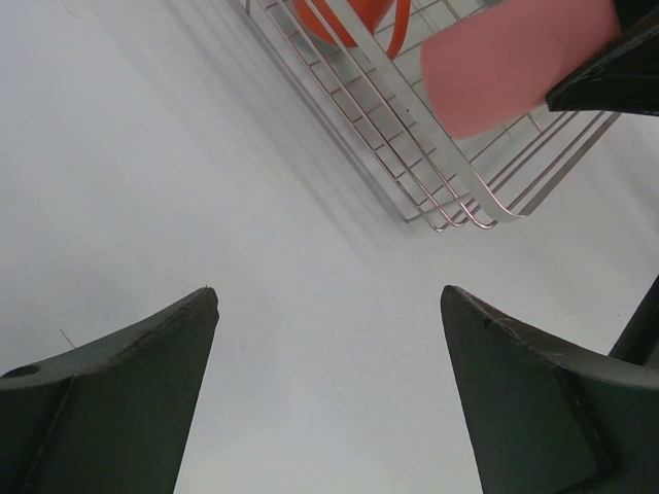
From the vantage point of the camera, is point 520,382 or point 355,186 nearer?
point 520,382

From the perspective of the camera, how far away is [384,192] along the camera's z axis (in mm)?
359

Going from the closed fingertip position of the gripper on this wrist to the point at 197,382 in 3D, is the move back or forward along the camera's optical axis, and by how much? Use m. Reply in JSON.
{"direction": "back", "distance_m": 0.021}

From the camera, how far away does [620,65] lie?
0.717ft

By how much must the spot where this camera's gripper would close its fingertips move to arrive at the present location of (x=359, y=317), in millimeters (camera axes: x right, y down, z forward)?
(23, 36, 173)

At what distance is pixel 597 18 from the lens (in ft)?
0.721

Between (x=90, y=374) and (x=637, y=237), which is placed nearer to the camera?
(x=90, y=374)

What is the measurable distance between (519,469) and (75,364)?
0.319 feet

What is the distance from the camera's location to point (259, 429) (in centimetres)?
27.4

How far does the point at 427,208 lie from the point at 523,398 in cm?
30.0

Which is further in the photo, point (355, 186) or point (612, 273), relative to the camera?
point (612, 273)

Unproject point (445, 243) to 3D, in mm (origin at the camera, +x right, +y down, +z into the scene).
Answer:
(104, -6, 372)

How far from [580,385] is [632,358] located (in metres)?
0.470

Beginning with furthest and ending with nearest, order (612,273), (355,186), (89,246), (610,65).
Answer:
(612,273)
(355,186)
(89,246)
(610,65)

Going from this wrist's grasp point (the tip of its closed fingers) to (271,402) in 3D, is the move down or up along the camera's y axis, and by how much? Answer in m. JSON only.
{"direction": "down", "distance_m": 0.089}

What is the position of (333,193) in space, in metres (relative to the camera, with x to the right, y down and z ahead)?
(0.000, -0.047, 0.339)

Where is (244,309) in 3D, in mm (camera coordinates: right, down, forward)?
(-64, 42, 289)

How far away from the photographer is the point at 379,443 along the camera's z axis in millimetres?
304

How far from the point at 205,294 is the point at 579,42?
0.794 ft

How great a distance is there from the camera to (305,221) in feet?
1.061

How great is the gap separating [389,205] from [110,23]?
26.1 cm

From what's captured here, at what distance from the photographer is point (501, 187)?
416 mm

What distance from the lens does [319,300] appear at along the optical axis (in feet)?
1.026

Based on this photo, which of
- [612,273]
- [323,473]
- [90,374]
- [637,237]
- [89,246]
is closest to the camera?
[90,374]

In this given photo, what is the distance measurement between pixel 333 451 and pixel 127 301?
0.177 metres

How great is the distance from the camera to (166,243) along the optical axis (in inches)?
11.00

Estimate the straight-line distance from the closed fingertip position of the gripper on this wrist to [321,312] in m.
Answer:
0.165
